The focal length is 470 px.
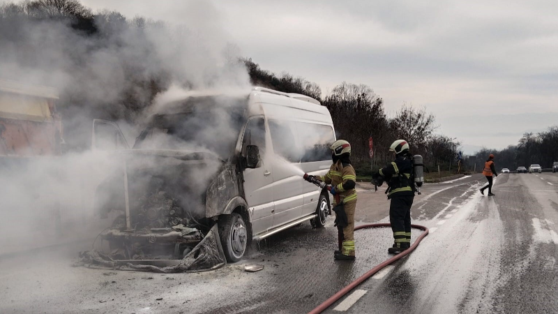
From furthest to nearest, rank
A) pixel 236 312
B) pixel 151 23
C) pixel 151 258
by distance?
pixel 151 23 > pixel 151 258 > pixel 236 312

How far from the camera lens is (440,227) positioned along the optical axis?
9.88 m

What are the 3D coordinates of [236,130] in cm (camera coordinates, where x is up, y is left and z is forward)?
(38, 61, 679)

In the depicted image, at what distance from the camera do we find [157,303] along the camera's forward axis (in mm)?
4727

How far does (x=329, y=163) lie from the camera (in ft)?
33.5

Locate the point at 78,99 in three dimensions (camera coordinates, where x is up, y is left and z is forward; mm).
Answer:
(1030, 3590, 8352)

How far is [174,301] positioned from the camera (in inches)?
190

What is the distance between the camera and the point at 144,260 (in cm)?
591

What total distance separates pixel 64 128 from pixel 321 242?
4978mm

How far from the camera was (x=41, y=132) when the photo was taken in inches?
295

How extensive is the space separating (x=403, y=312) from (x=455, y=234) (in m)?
5.04

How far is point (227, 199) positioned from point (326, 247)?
2436 mm

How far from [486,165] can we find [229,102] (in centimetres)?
1479

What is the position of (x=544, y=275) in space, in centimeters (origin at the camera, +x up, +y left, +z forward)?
(-148, -331, 582)

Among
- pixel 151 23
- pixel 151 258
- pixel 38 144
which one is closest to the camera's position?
pixel 151 258

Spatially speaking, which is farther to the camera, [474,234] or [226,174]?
[474,234]

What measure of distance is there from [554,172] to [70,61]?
272ft

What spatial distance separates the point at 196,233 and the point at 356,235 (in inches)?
155

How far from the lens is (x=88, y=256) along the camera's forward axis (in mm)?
6176

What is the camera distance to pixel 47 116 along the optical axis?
7.59 meters

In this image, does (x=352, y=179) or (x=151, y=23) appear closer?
(x=352, y=179)

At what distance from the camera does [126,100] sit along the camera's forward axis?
8758 millimetres

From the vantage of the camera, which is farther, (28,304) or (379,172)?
(379,172)
